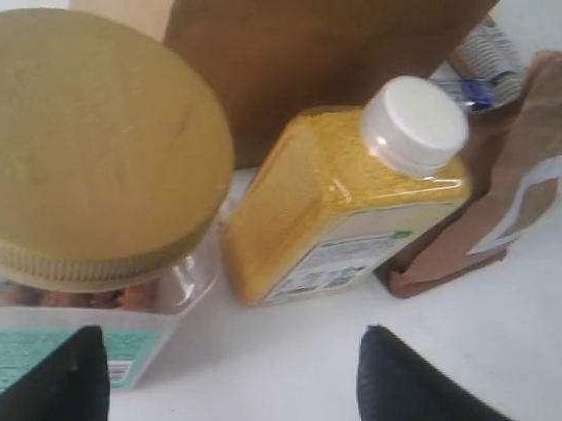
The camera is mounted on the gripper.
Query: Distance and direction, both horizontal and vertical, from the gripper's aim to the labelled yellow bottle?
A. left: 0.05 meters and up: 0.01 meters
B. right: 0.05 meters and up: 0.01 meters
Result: B. right: 0.05 meters and up: 0.01 meters
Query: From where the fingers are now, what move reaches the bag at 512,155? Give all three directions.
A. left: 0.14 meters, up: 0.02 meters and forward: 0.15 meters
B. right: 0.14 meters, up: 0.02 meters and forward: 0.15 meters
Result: B. right: 0.14 meters, up: 0.02 meters and forward: 0.15 meters
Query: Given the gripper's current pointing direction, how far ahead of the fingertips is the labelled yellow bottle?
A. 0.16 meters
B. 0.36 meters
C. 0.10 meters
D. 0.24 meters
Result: C. 0.10 meters
